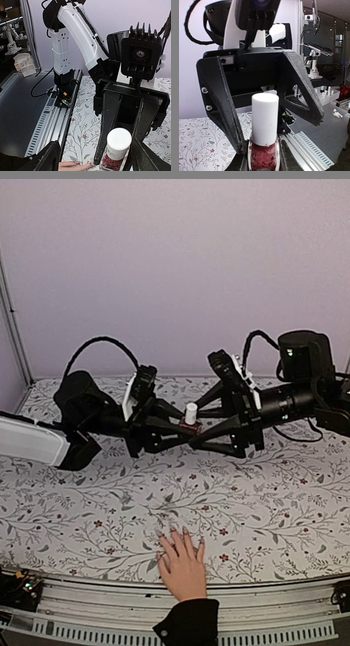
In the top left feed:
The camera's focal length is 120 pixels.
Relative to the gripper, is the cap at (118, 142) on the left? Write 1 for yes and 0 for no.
0
